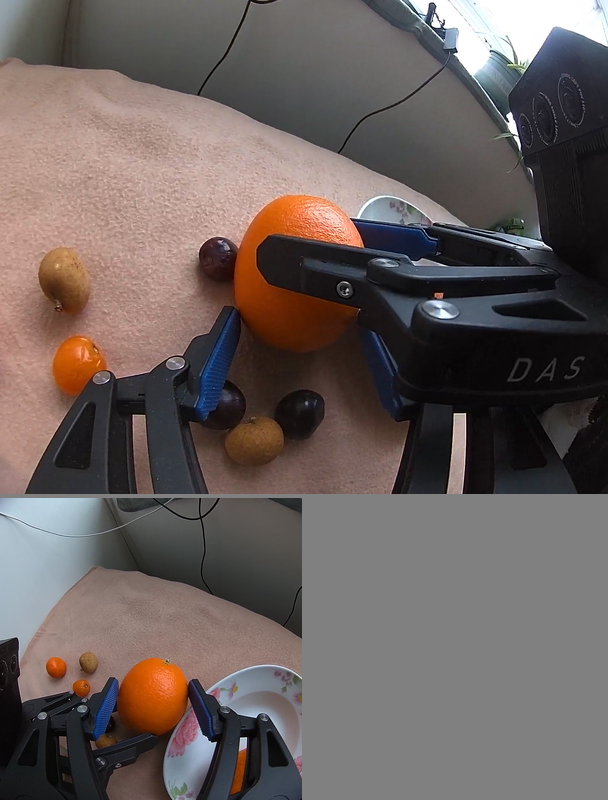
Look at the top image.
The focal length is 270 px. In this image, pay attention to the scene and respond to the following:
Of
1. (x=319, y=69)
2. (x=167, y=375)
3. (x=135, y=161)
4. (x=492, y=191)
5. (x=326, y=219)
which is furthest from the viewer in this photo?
(x=492, y=191)

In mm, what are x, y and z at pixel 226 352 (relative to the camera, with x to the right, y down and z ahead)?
(-30, 42, 96)

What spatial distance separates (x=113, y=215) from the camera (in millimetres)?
118

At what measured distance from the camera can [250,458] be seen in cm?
8.7

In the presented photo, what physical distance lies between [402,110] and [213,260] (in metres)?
0.39

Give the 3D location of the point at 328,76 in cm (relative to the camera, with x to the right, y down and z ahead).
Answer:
(3.6, -23.7, 31.5)

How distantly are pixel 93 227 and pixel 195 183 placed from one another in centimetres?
7.1

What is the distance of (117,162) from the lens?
0.13 metres

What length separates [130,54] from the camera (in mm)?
230

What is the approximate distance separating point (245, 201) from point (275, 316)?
9.5cm

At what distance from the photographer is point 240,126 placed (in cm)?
20.7

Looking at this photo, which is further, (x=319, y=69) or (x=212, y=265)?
(x=319, y=69)

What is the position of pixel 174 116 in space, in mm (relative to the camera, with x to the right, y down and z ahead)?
(-101, -102, 171)

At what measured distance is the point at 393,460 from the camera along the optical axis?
131 millimetres

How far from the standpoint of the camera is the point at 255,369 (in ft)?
0.42

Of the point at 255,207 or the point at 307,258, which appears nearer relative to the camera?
the point at 307,258

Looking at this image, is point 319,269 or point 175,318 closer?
point 319,269

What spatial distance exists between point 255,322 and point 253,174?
0.12m

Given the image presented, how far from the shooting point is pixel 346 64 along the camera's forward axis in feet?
0.98

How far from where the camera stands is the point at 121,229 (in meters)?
0.12

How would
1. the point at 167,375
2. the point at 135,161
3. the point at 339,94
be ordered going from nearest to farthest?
the point at 167,375, the point at 135,161, the point at 339,94

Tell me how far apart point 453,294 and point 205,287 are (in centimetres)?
11.8

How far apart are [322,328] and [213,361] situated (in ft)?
0.15
